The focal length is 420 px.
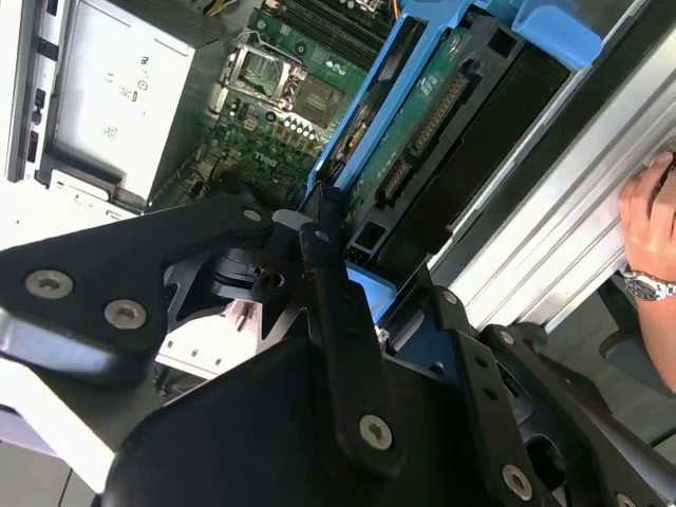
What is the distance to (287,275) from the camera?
114mm

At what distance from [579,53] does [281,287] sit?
0.091 metres

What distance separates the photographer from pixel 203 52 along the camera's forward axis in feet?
1.001

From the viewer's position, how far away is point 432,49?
0.124m

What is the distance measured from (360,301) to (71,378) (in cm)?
5.5

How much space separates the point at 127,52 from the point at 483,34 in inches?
10.50

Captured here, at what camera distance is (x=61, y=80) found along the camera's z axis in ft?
0.961

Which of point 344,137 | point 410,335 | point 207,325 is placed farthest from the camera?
point 207,325

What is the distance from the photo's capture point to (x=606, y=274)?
0.561 meters

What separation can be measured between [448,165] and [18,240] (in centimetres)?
64.5

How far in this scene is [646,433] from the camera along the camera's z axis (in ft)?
6.954

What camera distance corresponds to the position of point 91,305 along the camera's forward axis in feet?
0.218

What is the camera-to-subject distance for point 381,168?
0.128 metres

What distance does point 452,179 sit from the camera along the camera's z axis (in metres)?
0.116

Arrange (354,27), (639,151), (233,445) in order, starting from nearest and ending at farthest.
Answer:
1. (233,445)
2. (354,27)
3. (639,151)

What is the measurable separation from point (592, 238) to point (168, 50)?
52.1cm

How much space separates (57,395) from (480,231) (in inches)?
12.38

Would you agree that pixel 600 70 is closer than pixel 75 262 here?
No

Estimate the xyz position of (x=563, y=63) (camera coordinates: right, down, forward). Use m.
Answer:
(0.055, -0.045, 0.099)

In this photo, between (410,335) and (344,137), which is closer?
(410,335)

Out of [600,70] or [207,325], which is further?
[207,325]

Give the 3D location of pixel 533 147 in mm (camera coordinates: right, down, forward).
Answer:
(141, -74, 297)

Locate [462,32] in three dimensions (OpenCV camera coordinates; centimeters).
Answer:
(3.4, -6.0, 11.3)
